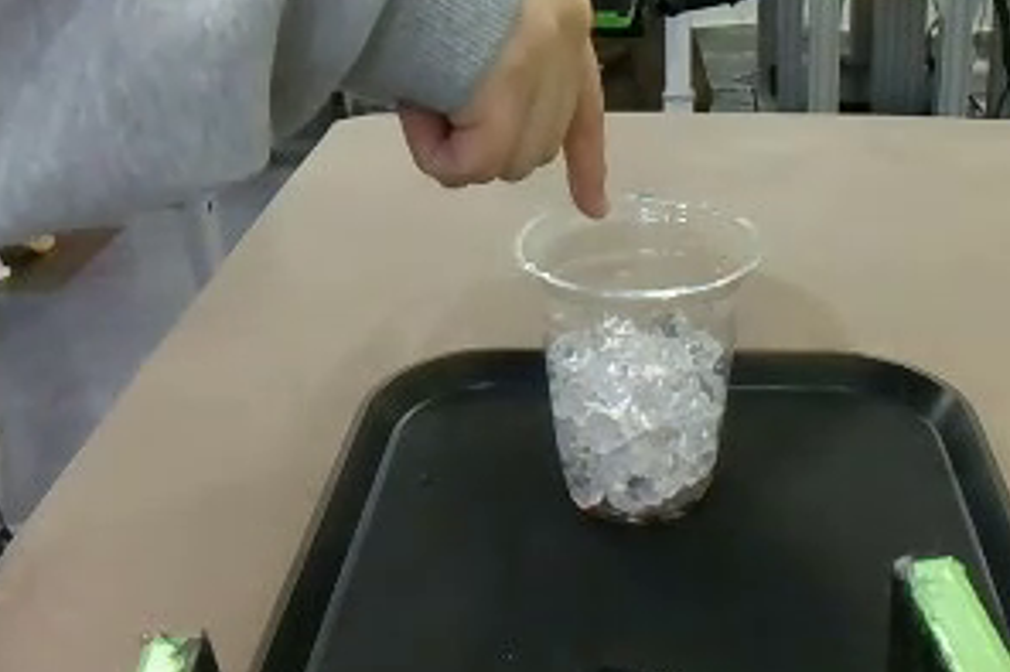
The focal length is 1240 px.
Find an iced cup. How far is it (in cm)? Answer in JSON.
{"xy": [639, 349], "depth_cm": 42.4}
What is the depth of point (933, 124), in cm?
88.9
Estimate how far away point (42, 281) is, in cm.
269.9
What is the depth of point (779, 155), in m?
0.842
